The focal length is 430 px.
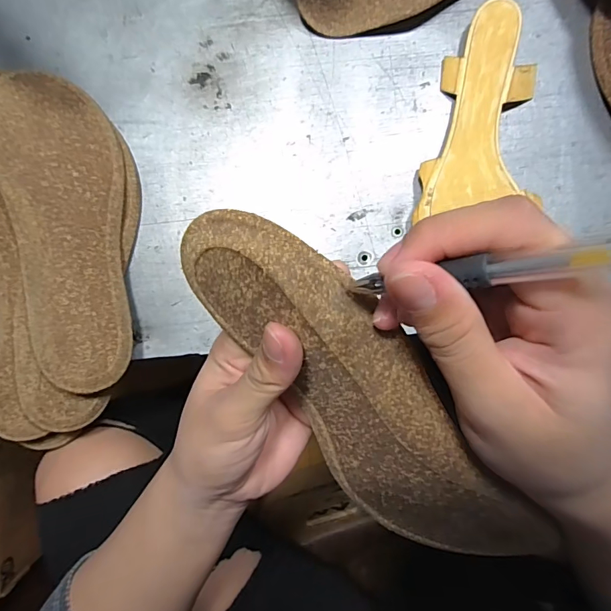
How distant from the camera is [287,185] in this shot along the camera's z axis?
1.142 ft

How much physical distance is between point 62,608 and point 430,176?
380 mm

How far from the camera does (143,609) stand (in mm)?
246

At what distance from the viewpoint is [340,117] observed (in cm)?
34.9

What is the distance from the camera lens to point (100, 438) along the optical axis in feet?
1.116

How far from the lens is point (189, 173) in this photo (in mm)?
352

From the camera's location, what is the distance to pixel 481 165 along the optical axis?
1.081ft

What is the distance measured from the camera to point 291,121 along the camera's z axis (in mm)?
350

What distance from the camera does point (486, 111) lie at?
33.6cm

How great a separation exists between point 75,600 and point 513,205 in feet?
1.030

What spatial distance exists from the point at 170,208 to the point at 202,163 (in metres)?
0.045

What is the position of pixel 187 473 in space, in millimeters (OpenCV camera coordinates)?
(-57, 81, 209)

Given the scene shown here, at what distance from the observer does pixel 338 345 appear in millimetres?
174

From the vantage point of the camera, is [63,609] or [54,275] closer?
[63,609]

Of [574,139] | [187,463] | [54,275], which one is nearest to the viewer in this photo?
[187,463]

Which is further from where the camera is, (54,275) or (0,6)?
(0,6)

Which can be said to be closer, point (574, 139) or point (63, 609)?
point (63, 609)

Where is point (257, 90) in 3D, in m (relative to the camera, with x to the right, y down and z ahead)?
(-0.039, -0.175, 0.351)

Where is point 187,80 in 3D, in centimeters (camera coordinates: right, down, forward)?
(-9.6, -18.3, 35.2)

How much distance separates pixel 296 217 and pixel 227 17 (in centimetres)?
17.3

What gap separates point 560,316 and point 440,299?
3.4cm

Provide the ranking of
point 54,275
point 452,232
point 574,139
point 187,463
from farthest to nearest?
point 574,139, point 54,275, point 187,463, point 452,232
